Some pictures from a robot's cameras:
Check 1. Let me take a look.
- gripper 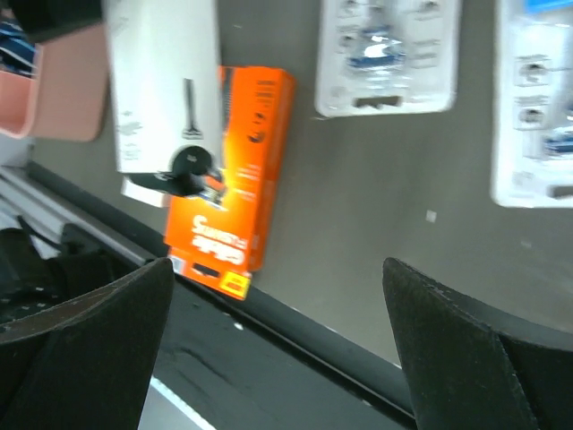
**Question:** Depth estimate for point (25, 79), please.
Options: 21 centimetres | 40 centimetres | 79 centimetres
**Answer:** 40 centimetres

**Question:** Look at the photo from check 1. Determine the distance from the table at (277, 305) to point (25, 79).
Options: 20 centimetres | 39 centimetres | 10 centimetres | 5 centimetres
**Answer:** 39 centimetres

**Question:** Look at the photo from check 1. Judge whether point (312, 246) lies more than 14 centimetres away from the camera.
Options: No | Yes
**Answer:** Yes

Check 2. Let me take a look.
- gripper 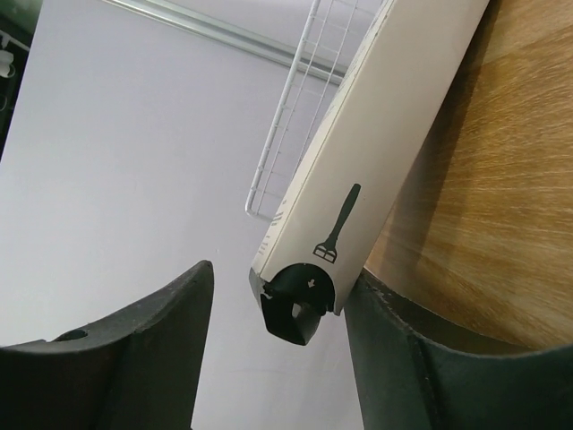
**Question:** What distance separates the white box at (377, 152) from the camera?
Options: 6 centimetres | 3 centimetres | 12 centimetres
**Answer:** 12 centimetres

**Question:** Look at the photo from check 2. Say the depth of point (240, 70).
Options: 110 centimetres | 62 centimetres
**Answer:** 62 centimetres

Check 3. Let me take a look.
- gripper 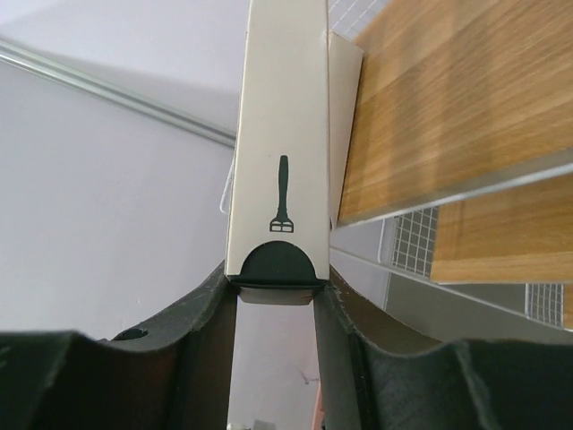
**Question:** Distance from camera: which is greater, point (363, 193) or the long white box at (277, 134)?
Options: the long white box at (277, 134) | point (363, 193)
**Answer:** point (363, 193)

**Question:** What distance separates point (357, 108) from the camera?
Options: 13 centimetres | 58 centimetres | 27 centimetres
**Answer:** 27 centimetres

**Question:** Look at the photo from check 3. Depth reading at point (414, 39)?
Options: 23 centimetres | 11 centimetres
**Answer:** 23 centimetres

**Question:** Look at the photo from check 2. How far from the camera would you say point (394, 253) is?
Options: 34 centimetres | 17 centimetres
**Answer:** 17 centimetres

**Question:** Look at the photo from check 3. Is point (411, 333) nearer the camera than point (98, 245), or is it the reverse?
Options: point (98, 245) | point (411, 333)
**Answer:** point (411, 333)

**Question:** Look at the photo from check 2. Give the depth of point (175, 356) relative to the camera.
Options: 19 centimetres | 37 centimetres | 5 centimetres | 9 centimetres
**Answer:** 9 centimetres

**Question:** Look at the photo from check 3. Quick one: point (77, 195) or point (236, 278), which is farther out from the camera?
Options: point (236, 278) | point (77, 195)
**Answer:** point (77, 195)

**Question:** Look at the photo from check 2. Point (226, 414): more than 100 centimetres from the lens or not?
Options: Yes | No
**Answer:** No

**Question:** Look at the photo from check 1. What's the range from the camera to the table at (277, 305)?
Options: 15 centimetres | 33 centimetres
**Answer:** 33 centimetres

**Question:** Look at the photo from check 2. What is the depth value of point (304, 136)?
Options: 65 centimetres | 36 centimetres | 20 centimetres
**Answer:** 65 centimetres

